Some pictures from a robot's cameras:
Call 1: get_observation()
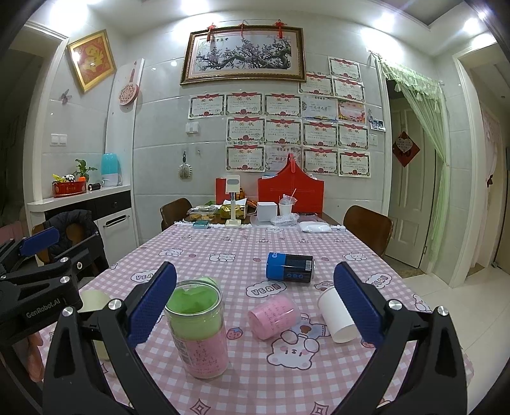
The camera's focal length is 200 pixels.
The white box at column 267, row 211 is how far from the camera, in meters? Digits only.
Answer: 0.996
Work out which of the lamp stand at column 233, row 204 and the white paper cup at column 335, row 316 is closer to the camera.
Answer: white paper cup
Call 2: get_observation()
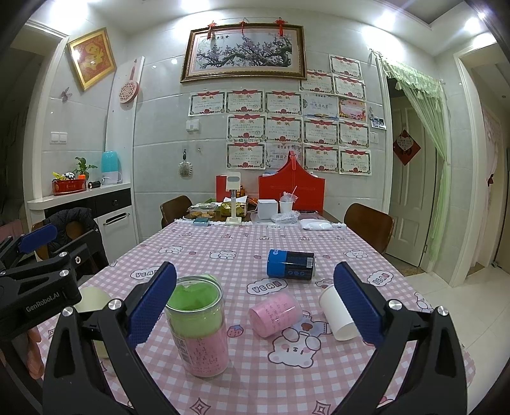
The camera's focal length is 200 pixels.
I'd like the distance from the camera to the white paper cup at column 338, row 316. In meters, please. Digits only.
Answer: 0.251
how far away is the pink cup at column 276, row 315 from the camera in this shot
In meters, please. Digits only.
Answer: 0.263
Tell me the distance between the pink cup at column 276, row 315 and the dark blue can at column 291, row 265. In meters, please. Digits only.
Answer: 0.173
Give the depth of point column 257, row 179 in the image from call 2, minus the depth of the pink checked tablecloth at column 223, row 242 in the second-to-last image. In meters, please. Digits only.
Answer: 0.684
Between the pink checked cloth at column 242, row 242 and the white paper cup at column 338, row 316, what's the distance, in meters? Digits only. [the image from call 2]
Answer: 0.465
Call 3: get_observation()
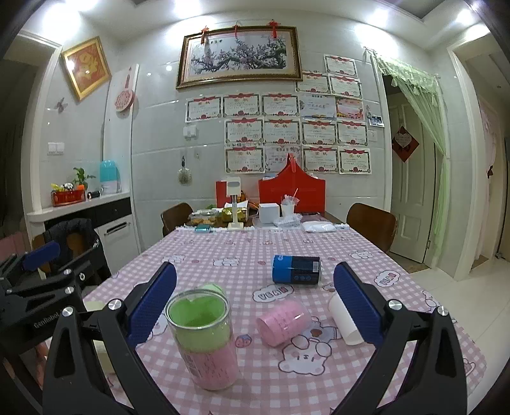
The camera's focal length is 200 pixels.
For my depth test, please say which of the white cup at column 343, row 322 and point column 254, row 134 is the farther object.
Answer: point column 254, row 134
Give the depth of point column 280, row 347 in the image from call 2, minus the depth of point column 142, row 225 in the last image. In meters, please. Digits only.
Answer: -1.236
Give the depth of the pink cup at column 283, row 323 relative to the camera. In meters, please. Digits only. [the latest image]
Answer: 0.248
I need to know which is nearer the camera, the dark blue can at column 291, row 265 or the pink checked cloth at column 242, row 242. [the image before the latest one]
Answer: dark blue can
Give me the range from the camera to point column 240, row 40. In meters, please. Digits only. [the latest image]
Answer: 1.149
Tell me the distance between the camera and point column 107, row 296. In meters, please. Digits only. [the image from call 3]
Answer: 0.334
